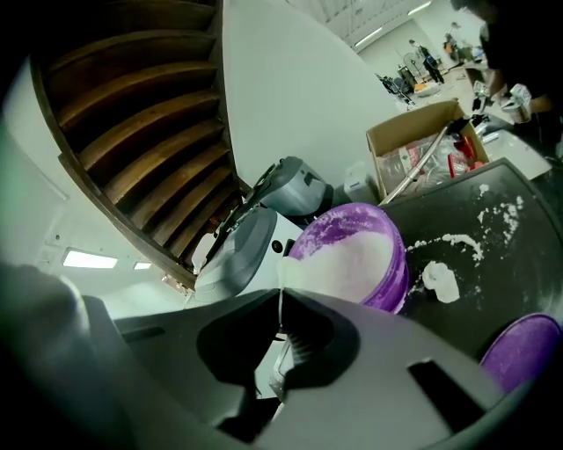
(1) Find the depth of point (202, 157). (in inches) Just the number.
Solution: 43.6
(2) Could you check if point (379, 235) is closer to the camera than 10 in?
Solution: yes
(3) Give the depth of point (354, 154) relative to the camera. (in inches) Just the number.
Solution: 37.7
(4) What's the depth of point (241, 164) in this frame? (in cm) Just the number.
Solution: 148.5
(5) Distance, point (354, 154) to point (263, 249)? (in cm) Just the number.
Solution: 107.4
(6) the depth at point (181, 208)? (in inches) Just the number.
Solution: 43.4
